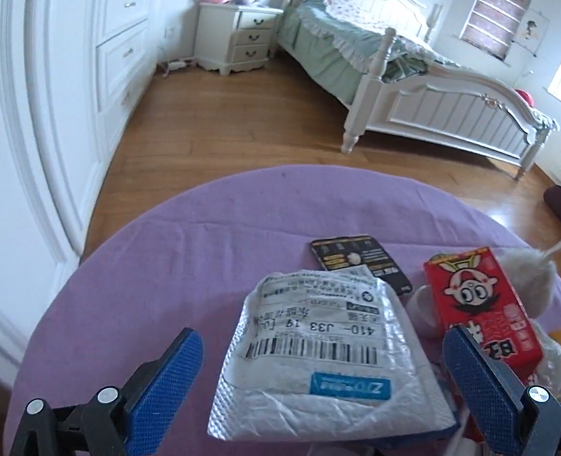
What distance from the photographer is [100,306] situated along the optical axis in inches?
6.14

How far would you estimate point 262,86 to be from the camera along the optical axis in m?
2.095

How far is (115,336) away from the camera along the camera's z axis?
5.78 inches

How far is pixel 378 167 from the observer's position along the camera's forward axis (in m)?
1.506

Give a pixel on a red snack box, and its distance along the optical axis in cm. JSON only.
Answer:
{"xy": [482, 306], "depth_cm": 14.1}

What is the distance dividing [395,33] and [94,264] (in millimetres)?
1426

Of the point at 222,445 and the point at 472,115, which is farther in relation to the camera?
the point at 472,115

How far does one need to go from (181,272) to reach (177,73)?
242.7 centimetres

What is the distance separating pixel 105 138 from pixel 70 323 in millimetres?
1127

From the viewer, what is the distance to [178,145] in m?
1.341

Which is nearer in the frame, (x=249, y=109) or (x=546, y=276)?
(x=546, y=276)

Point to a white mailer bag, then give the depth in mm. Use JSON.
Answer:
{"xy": [323, 359], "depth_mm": 124}

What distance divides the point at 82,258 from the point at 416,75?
163.9cm

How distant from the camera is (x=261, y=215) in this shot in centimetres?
23.4

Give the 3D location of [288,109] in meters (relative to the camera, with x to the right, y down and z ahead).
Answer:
(0.037, -0.775, 1.846)

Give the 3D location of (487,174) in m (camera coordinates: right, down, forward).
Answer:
(1.570, -0.450, 1.883)

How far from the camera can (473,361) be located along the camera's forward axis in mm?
74

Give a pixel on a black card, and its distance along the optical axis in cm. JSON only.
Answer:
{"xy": [361, 260], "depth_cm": 21.9}

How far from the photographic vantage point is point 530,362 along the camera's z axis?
10.4cm

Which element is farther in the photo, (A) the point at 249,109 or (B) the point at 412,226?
(A) the point at 249,109

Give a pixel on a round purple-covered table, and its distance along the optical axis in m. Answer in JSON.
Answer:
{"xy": [202, 257], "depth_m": 0.196}
